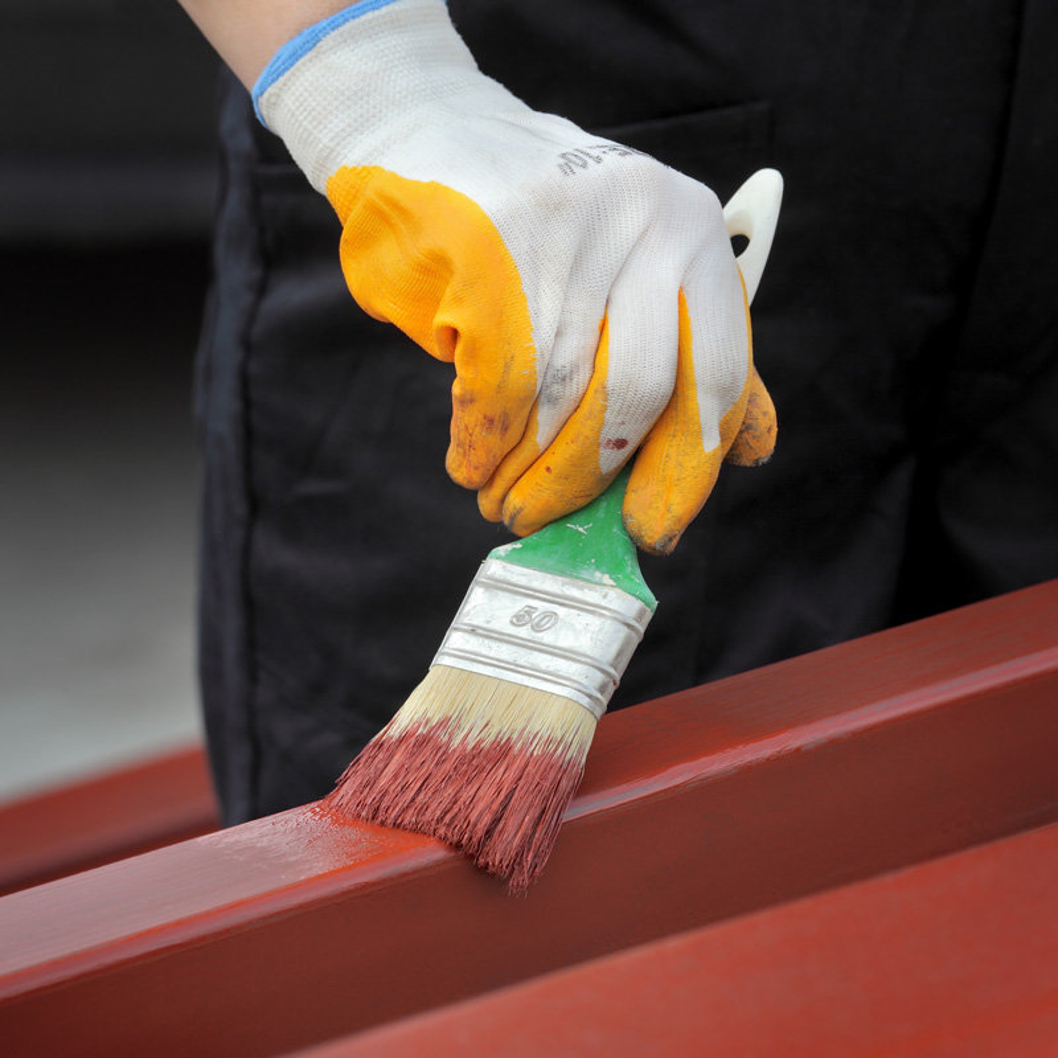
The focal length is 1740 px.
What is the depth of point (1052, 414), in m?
0.639
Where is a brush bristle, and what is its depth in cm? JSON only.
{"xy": [475, 769], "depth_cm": 47.3}
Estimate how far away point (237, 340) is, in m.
0.686
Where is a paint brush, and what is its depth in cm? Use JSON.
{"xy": [527, 667], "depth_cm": 47.7}
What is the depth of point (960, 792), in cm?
50.0
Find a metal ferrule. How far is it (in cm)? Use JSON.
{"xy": [545, 632], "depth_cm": 48.0}
